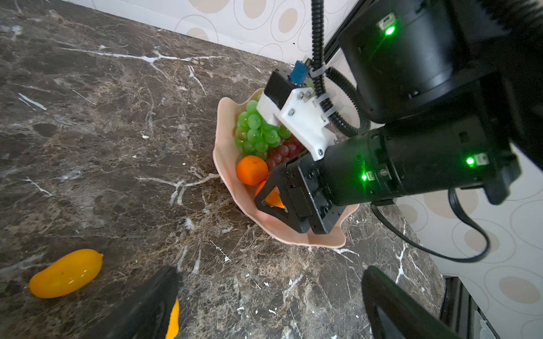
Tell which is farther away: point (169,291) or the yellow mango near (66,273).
yellow mango near (66,273)
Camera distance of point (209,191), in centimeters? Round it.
26
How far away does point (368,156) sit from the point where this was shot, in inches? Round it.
6
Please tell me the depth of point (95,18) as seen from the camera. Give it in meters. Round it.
0.30
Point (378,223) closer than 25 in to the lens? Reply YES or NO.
YES
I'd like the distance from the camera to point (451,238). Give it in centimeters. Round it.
51
